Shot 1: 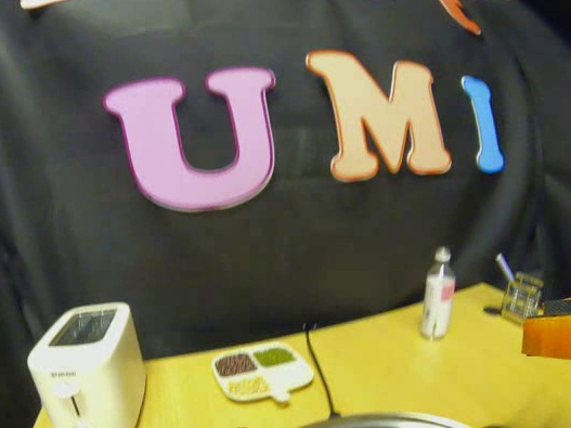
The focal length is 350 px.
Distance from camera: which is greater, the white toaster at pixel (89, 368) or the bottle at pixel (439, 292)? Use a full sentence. Measured from the camera, the farther of the white toaster at pixel (89, 368) and the bottle at pixel (439, 292) is the bottle.
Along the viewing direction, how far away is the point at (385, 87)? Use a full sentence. The estimated depth of the point at (385, 87) from the camera is 72 cm.
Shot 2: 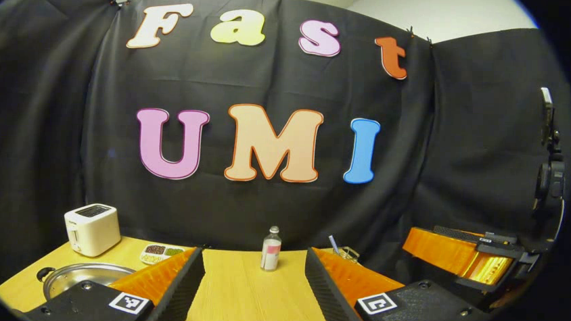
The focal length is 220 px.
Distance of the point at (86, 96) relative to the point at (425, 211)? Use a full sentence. Measured point to point, the point at (425, 211) and the point at (86, 96) are 165 cm apart.
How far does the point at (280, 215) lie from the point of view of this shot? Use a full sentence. The point at (280, 215) appears at a camera distance of 82 cm.
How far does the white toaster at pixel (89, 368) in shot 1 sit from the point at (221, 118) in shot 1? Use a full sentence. The distance from the point at (221, 118) in shot 1 to the white toaster at pixel (89, 368) in shot 1 is 53 cm.
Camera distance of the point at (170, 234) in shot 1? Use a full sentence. The camera depth at the point at (170, 234) in shot 1 is 63 cm.
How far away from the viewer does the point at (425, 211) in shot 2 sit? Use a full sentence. The range from the camera to the point at (425, 211) in shot 2 is 82 cm.
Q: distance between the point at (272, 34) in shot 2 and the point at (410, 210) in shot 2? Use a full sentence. The estimated distance from the point at (410, 210) in shot 2 to the point at (272, 34) in shot 2 is 110 cm.
